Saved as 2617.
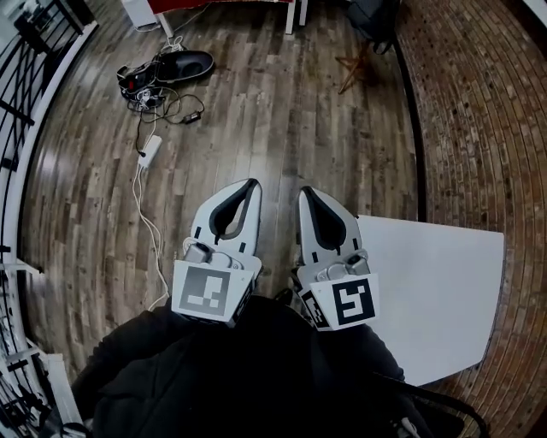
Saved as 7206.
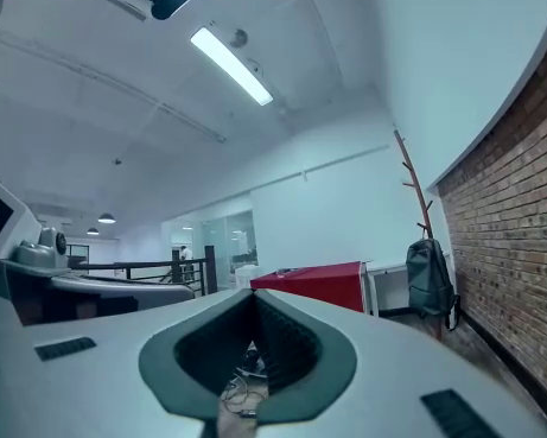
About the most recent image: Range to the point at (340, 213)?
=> Around 7.9 feet.
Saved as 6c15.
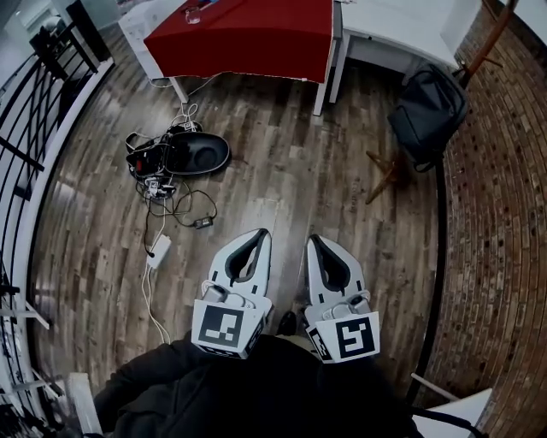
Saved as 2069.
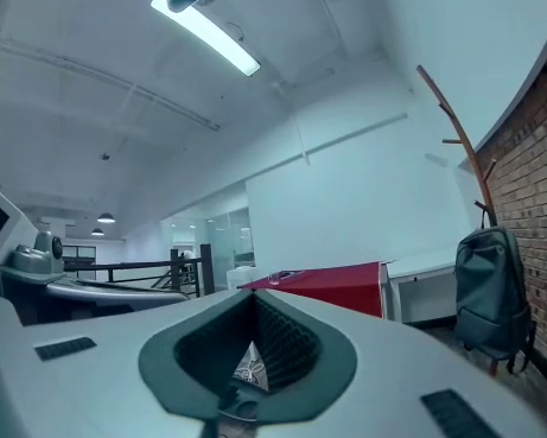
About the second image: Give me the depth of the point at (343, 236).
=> Depth: 7.8 feet.
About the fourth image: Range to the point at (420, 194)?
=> Roughly 4.9 feet.
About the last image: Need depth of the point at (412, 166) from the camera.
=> 5.0 feet.
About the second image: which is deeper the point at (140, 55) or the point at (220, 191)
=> The point at (220, 191) is further away.
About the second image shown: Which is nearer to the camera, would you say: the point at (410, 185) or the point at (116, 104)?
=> Going with the point at (410, 185).
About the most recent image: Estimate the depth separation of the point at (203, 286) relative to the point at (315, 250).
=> 3.4 feet behind.
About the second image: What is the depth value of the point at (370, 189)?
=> Somewhere near 7.3 feet.
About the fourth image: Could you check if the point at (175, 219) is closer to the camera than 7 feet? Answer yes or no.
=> No
